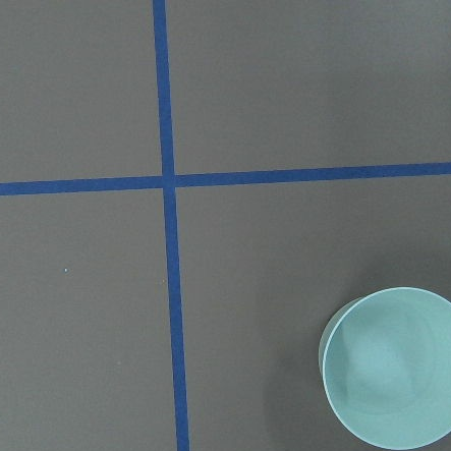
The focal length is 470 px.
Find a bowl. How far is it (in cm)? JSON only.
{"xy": [400, 365], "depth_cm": 39.0}
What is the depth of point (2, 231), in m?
0.378
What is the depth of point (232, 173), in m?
0.385
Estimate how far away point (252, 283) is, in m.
0.387
